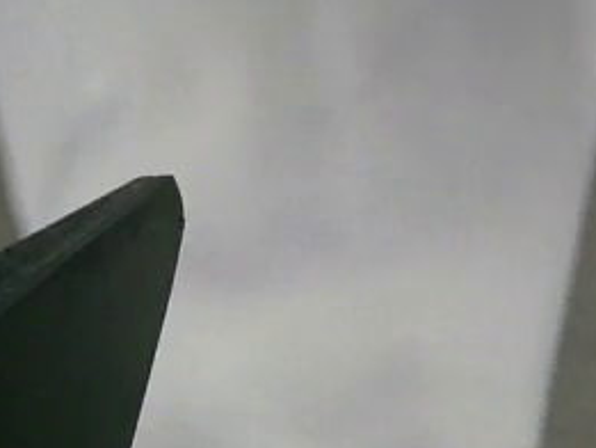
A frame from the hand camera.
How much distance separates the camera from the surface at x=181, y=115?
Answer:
25 centimeters.
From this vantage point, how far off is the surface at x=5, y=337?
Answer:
10 centimeters.
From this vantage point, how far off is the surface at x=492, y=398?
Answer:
27 centimeters.
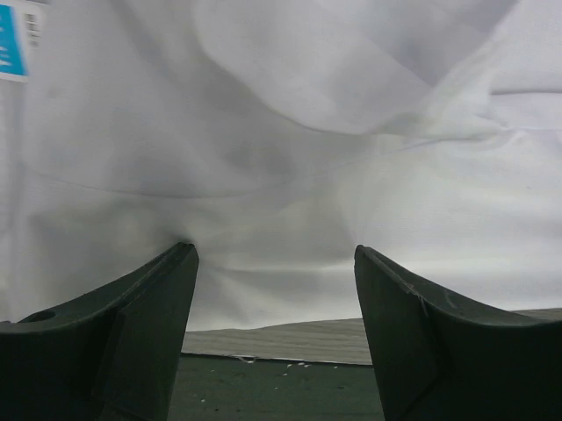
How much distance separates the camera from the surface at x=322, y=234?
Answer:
16 centimeters.
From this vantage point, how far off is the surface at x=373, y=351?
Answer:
12 centimeters.
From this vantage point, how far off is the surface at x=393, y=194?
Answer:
16 centimeters.
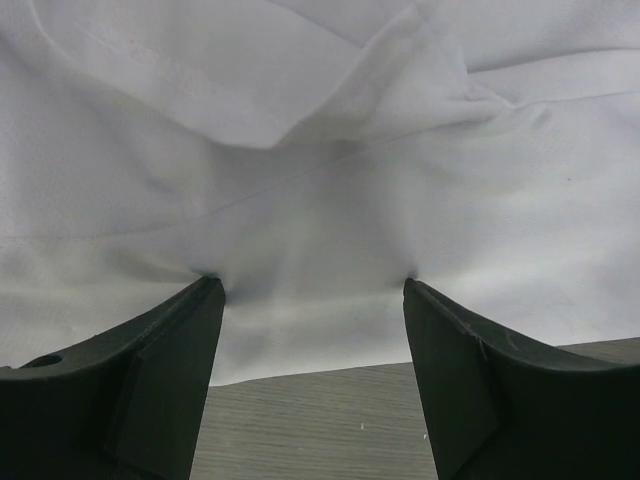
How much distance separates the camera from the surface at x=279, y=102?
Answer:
13 centimeters.
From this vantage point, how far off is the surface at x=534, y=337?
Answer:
18 centimeters.
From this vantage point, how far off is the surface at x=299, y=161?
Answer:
14 centimeters.
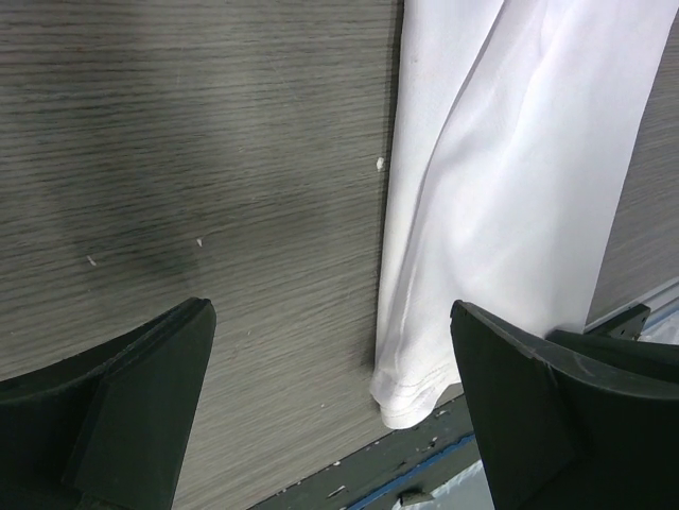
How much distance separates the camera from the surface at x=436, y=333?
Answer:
24 centimeters.
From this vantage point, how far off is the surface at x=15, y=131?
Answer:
11 centimeters.
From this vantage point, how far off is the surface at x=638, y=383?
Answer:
7 centimeters.
